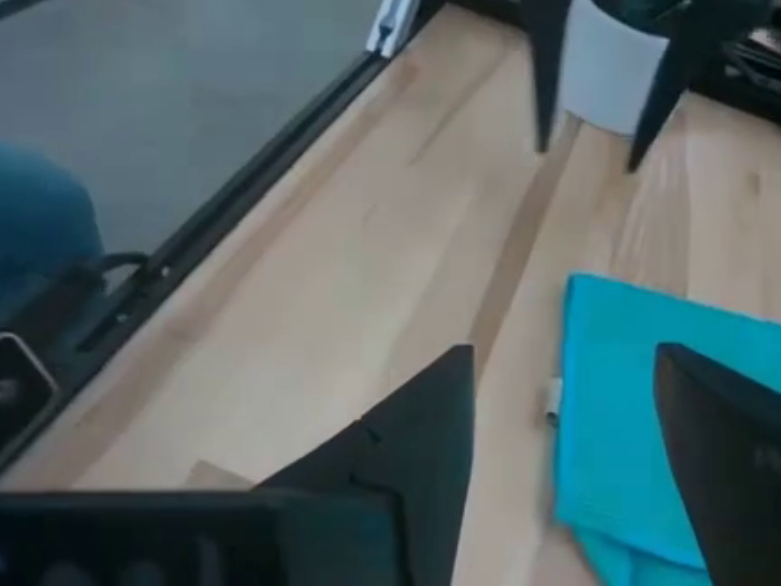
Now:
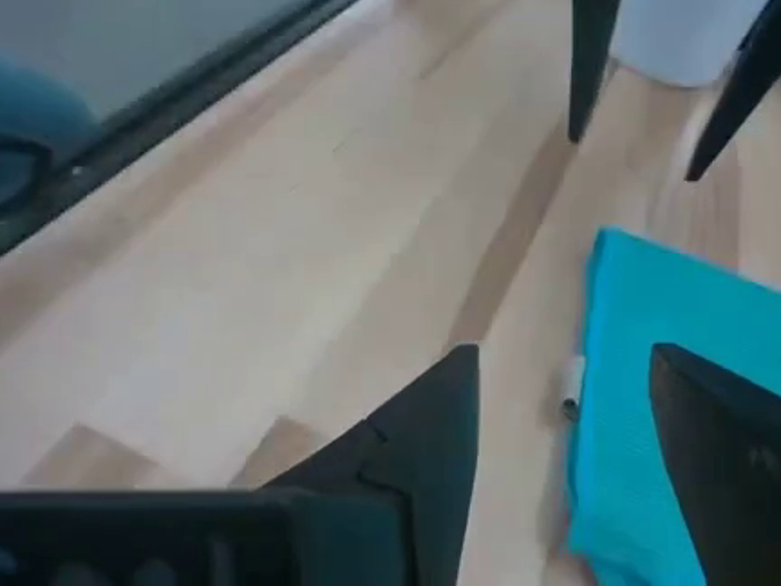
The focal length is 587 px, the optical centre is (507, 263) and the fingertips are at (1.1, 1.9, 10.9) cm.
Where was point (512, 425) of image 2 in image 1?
[509, 435]
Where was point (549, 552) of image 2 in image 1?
[543, 526]
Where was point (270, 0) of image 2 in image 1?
[290, 105]
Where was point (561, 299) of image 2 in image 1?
[541, 333]
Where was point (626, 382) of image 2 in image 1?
[596, 395]
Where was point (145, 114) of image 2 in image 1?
[210, 216]
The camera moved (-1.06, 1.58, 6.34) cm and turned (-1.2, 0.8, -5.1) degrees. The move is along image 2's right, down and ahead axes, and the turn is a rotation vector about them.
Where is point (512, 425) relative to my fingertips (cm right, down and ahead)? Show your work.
Same point in image 1: (509, 435)
Lens distortion: small
With the camera's turn undone = (509, 435) rotated by (1.2, -0.8, 5.1) degrees = (486, 421)
Parallax in x = 486 - 512 = -26 px
Pixels from centre = 486 - 507 = -21 px
Depth = (focal length * move right - pixels from centre * move ahead) / parallax = (587 * (-1.06) - (-21) * 6.34) / (-26) = (-622.22 - (-133.14)) / (-26) = -489.08 / (-26) = 18.8 cm
Right of the camera = (x - centre x) * depth / focal length = (512 - 507) * 18.8 / 587 = 0.2 cm
Down from the camera = (y - centre y) * depth / focal length = (425 - 263) * 18.8 / 587 = 5.2 cm
Offset = (right, down, depth) - fingertips = (0.2, 5.2, 18.8) - (1.1, 1.9, 10.9) = (-0.9, 3.3, 7.9) cm
Between the fingers? no
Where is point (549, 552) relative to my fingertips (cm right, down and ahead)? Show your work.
Same point in image 1: (543, 526)
Lens distortion: small
With the camera's turn undone = (543, 526) rotated by (1.2, -0.8, 5.1) degrees = (512, 513)
Parallax in y = 513 - 552 = -39 px
Pixels from centre = 513 - 263 = 250 px
Depth = (focal length * move down - pixels from centre * move ahead) / parallax = (587 * 1.58 - 250 * 6.34) / (-39) = (927.46 - 1585) / (-39) = -657.54 / (-39) = 16.9 cm
Right of the camera = (x - centre x) * depth / focal length = (549 - 507) * 16.9 / 587 = 1.2 cm
Down from the camera = (y - centre y) * depth / focal length = (552 - 263) * 16.9 / 587 = 8.3 cm
Offset = (right, down, depth) - fingertips = (1.2, 8.3, 16.9) - (1.1, 1.9, 10.9) = (0.1, 6.4, 6.0) cm
Between the fingers? no
